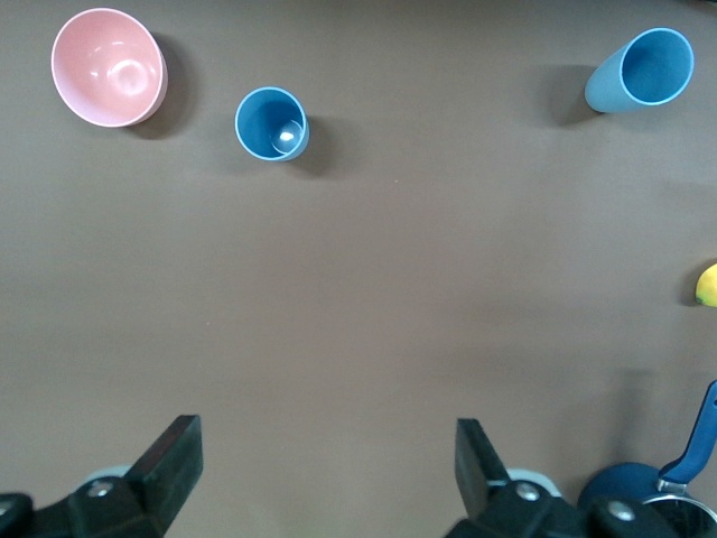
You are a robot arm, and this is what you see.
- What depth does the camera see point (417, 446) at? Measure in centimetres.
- 66.0 cm
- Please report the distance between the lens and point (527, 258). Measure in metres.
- 0.606 m
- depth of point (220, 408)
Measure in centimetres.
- 65.4 cm
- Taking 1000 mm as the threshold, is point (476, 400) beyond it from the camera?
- No
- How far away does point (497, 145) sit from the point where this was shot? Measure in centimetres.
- 58.0 cm
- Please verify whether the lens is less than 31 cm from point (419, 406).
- No
